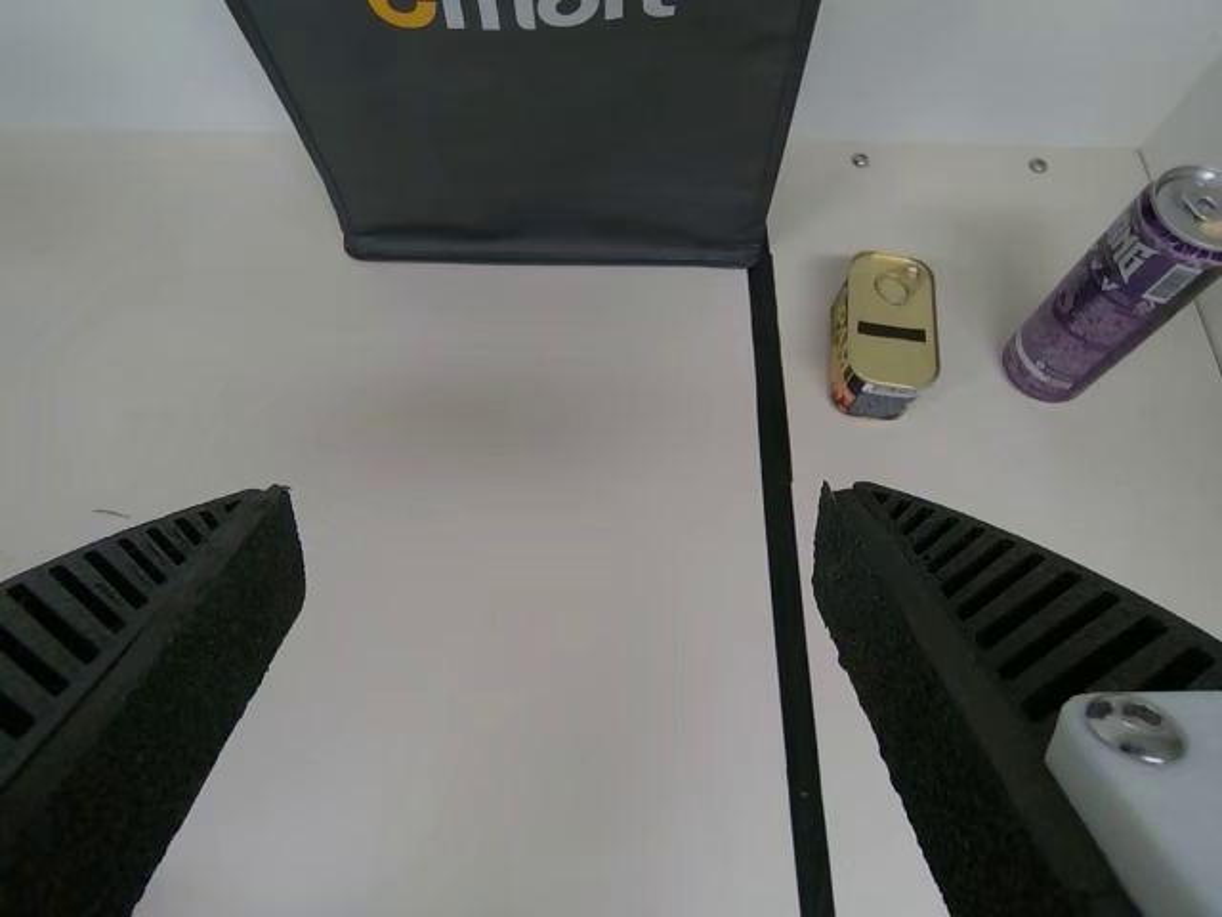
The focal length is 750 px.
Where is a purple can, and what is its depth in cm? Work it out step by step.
Position in the image: (1110, 302)
Endpoints: (1089, 249), (1163, 323)
Size in the image = sqrt((1163 - 1089)^2 + (323 - 249)^2) = 105 px
Actual size ≈ 5.6 cm
Distance = focal length * actual size / size in the image = 750 * 5.6 / 105 = 40.0 cm
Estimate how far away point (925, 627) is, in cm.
8.1
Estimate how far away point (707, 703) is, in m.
0.413
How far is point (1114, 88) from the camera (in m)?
0.552
